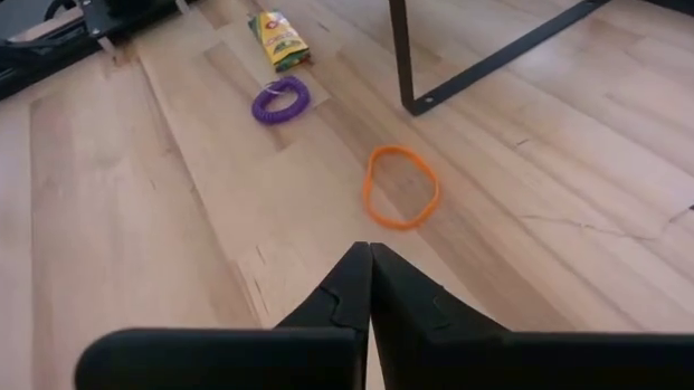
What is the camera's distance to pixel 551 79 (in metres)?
0.27

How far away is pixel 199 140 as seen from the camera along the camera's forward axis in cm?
31.6

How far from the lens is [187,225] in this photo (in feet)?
0.87

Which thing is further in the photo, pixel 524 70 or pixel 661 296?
pixel 524 70

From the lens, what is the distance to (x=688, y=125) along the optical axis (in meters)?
0.23

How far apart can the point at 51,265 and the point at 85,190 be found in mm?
71

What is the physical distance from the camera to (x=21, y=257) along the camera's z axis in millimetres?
280

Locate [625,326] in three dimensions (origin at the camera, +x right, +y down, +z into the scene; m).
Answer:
(0.134, 0.063, 0.175)

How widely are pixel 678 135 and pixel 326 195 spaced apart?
22.5 centimetres

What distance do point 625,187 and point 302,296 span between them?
0.20 m

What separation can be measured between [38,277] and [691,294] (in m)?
0.41

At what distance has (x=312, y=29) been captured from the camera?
0.38m

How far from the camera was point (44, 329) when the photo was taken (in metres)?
0.24

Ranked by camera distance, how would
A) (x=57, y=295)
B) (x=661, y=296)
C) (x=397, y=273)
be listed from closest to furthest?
1. (x=397, y=273)
2. (x=661, y=296)
3. (x=57, y=295)

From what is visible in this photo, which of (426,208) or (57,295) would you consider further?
(57,295)

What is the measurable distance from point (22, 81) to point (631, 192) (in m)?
0.62

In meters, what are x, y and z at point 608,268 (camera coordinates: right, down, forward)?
(0.138, 0.039, 0.191)

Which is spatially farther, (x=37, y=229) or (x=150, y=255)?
(x=37, y=229)

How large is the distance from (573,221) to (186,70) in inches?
15.02

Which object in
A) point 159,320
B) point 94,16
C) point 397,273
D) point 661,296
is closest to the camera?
point 397,273

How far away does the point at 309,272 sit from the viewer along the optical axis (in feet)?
0.74

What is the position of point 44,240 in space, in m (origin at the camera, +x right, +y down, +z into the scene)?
(-0.246, 0.037, 0.286)

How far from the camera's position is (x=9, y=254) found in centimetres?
28.5
